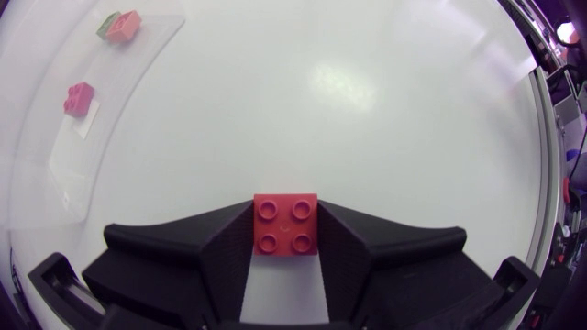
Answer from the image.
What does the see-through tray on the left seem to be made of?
It looks like clear plastic.
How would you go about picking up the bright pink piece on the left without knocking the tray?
Grip its sides gently from above.
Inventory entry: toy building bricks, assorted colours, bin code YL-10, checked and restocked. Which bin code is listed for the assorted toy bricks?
YL-10
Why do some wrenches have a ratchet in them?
A ratchet lets you keep turning a fastener one way without lifting the wrench off and resetting it each time.
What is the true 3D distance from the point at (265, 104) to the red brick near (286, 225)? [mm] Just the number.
77
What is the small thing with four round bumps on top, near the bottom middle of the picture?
It's a toy building brick.
